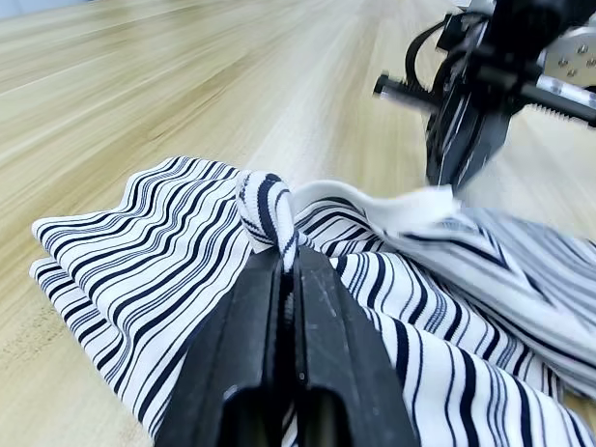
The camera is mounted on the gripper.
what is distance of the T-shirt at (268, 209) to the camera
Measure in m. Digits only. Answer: 0.09
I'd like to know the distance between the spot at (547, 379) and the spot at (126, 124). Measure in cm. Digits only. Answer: 39
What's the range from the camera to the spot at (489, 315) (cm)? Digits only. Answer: 14
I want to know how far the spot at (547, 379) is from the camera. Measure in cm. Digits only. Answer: 13
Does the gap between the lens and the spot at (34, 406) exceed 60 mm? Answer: yes
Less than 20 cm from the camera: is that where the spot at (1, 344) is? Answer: yes
